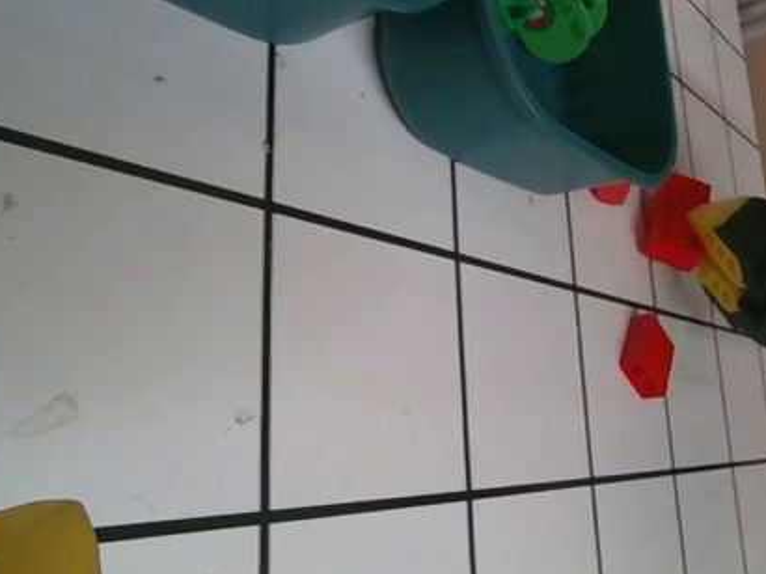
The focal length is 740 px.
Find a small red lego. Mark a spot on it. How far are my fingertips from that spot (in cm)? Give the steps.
Where the fingertips would meet: at (458, 539), depth ≈ 9.4 cm
Small red lego: at (647, 351), depth ≈ 41.8 cm
Ahead = object depth - fingertip depth = 41.8 - 9.4 = 32.4 cm
Right of the fingertips ≈ 11.2 cm
Down from the fingertips ≈ 1.2 cm
Total distance = √(ahead² + right² + down²) = √(32.4² + 11.2² + 1.2²) = 34.3 cm
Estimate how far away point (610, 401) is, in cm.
40.2
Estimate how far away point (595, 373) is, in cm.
39.6
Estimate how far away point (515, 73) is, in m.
0.259
